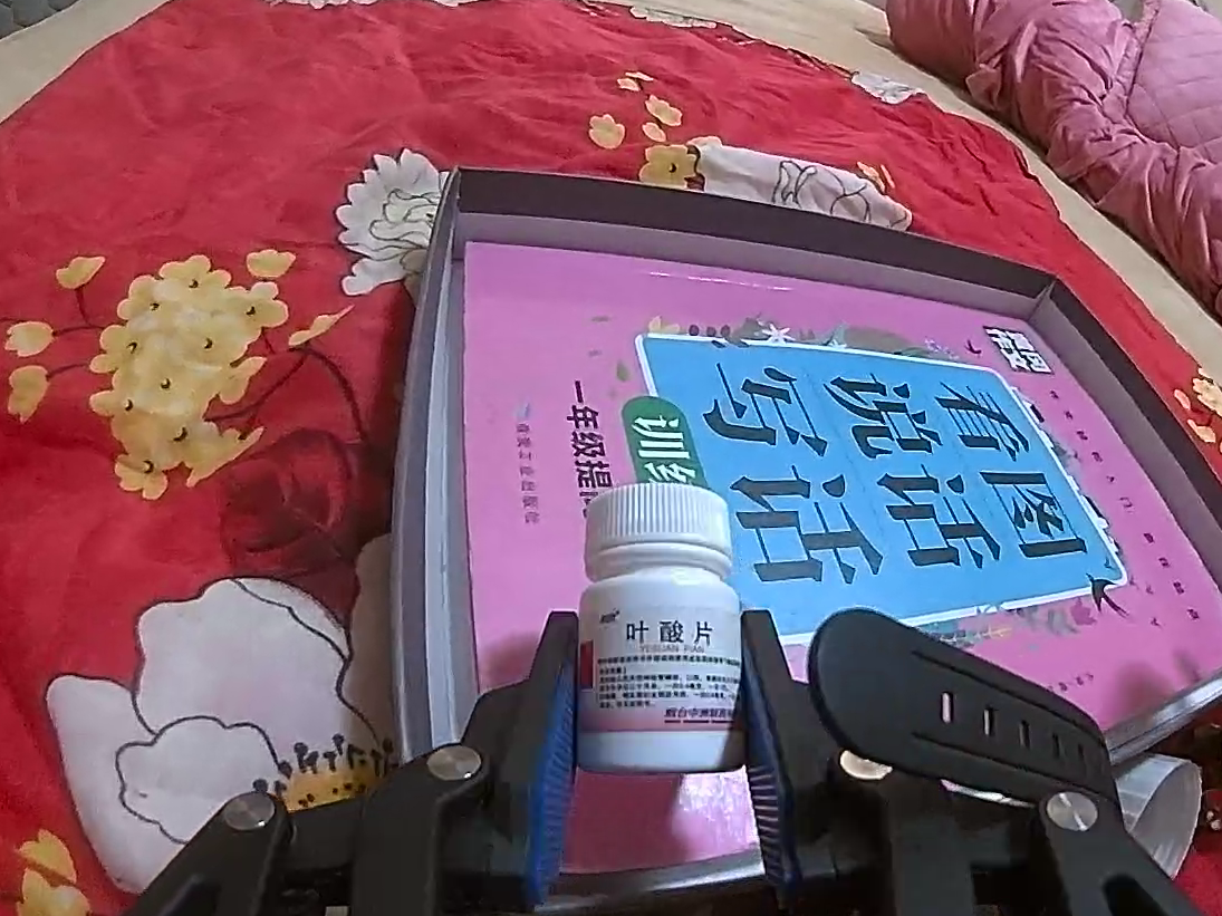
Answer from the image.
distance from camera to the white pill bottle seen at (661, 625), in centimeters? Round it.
I'd say 10 centimeters.
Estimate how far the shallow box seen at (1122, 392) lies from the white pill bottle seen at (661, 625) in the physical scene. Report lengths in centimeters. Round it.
Estimated: 28 centimeters.
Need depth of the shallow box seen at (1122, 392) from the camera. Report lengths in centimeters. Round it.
I'd say 27 centimeters.
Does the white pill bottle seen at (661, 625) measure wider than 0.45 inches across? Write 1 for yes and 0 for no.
1
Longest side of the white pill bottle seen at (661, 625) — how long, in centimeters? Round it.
5 centimeters.
